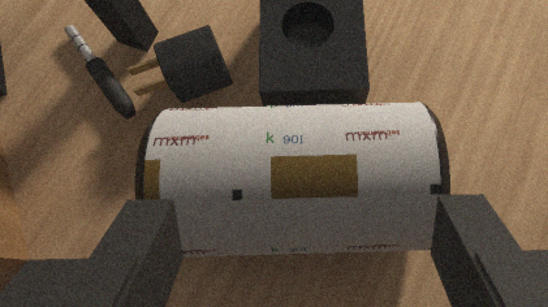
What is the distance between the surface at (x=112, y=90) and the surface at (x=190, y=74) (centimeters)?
roughly 5.2 cm

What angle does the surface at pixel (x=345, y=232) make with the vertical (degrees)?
roughly 36°

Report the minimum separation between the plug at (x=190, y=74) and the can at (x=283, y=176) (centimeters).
roughly 1.8 cm

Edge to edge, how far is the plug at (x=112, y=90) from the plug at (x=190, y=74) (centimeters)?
roughly 0.8 cm

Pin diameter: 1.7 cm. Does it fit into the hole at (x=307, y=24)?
yes

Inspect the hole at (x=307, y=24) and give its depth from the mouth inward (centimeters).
roughly 1.0 cm

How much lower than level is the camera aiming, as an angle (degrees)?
roughly 73°

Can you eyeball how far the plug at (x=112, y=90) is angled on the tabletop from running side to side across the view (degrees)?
roughly 53°

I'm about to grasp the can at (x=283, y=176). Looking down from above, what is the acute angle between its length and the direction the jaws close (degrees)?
roughly 0°

